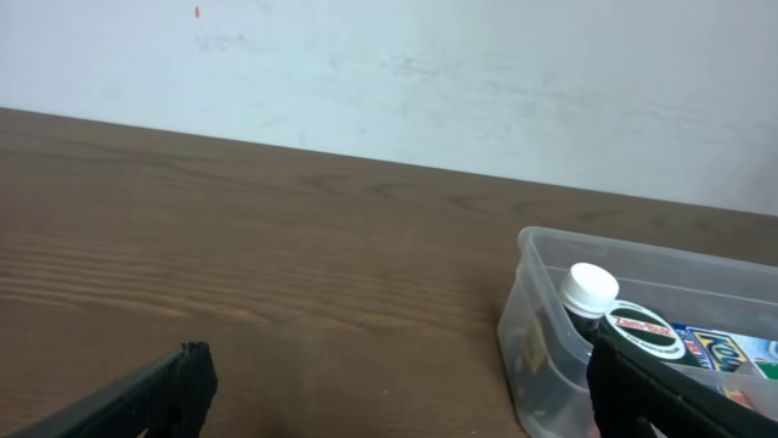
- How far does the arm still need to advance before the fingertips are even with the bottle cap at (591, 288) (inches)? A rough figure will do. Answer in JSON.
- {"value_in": 5}
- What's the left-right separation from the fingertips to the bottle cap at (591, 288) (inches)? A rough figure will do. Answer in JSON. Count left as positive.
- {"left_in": -5}
